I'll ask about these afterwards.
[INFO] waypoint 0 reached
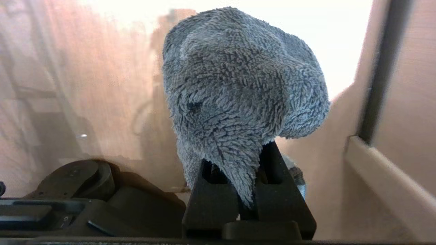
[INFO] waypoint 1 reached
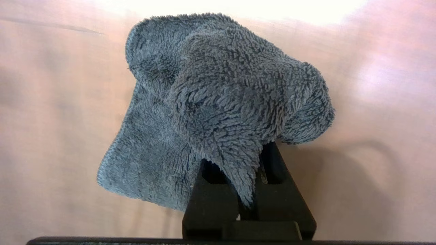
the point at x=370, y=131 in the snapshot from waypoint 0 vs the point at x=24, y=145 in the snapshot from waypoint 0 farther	the point at x=24, y=145 in the snapshot from waypoint 0
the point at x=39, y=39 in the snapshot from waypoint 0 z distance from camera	16.3 inches
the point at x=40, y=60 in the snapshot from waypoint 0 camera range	17.0 inches
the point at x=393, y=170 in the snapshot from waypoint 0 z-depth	15.0 inches
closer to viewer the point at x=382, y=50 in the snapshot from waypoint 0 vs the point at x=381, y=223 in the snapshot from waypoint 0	the point at x=382, y=50 in the snapshot from waypoint 0
